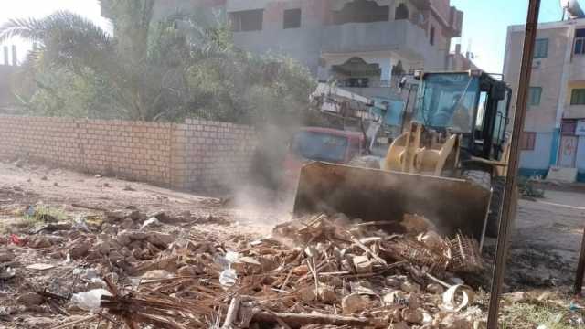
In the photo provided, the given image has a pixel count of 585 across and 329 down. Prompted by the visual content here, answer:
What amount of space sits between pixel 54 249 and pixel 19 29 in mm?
8703

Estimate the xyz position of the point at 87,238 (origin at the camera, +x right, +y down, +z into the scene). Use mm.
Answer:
(-2300, 825, 4793)

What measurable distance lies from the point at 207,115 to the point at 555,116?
71.3 feet

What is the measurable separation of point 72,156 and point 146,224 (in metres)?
7.62

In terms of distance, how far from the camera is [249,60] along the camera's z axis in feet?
46.2

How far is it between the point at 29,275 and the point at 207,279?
1.53 metres

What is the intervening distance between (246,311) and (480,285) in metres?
2.82

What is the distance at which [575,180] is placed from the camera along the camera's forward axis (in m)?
24.2

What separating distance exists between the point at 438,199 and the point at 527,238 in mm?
3331

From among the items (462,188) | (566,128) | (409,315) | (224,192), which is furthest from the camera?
(566,128)

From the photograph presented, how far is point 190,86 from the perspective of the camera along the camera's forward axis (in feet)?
40.0

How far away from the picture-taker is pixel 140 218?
6.22 metres

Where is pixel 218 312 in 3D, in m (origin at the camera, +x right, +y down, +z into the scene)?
(-0.54, 1.08, 3.12)

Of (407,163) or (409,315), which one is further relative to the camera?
(407,163)

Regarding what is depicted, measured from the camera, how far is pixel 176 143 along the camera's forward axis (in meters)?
10.2

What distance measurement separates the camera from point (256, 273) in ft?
13.3

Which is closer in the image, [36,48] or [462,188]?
[462,188]

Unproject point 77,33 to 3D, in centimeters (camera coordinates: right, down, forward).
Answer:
(-542, -330, 1076)

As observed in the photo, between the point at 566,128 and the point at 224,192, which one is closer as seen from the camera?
the point at 224,192

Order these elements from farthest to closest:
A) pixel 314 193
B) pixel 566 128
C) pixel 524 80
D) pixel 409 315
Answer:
pixel 566 128 → pixel 314 193 → pixel 409 315 → pixel 524 80

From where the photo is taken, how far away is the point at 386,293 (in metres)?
4.05

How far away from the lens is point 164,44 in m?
11.6

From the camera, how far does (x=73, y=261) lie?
413 centimetres
